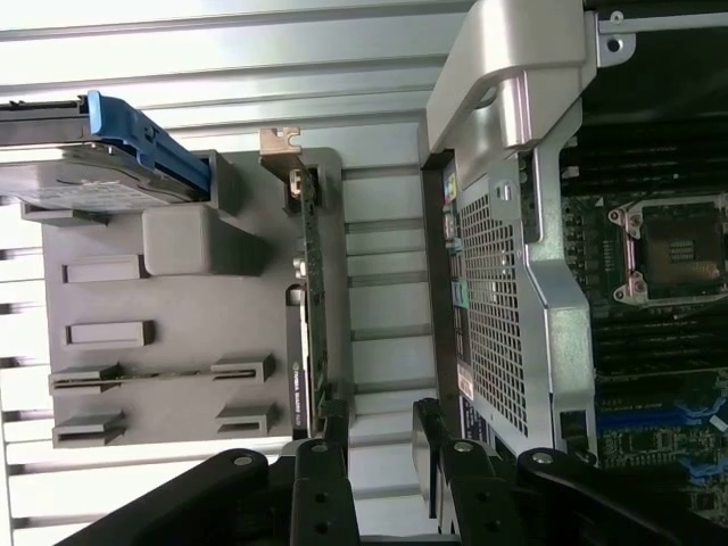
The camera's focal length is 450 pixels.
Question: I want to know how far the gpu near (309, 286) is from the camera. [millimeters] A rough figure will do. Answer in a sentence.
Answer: Along the camera's viewing axis, the gpu near (309, 286) is 247 millimetres out.

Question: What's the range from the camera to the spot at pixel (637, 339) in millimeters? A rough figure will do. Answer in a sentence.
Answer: In camera coordinates, the spot at pixel (637, 339) has a depth of 311 millimetres.

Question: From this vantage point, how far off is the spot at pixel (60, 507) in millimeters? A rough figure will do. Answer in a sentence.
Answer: The photo places the spot at pixel (60, 507) at a depth of 328 millimetres.

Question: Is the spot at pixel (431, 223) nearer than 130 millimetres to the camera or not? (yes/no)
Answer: no

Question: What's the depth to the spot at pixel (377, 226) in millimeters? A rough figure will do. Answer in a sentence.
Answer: From the viewpoint of this photo, the spot at pixel (377, 226) is 327 millimetres away.

